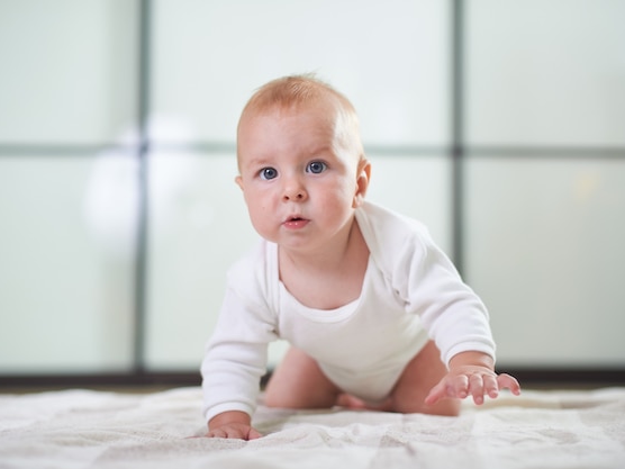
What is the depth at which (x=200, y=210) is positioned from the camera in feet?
7.94

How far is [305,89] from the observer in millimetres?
1131

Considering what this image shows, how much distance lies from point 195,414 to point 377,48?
1.59 metres

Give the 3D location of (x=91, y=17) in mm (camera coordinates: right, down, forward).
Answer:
(-780, -766, 2395)

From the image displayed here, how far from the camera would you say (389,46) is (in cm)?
246

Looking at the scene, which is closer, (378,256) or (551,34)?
(378,256)

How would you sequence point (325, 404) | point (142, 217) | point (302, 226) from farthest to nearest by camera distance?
point (142, 217) → point (325, 404) → point (302, 226)

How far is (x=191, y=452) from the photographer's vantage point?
0.89m

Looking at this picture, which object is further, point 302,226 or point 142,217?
point 142,217

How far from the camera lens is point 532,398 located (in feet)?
4.63

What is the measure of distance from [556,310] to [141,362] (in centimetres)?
149

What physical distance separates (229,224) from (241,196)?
107 mm

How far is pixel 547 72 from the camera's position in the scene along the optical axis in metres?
2.49

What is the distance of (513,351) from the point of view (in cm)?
244

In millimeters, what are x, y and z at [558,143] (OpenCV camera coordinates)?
(893, -331, 2487)

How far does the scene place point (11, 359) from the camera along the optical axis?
237 centimetres

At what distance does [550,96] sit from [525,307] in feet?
2.53

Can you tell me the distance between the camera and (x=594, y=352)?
2457 millimetres

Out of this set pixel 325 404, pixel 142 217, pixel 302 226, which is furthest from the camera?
pixel 142 217

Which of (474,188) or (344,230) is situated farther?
(474,188)

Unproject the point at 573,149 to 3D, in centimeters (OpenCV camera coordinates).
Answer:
(95, -31, 248)

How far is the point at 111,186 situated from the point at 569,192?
164 centimetres

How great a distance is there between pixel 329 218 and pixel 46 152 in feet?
5.38
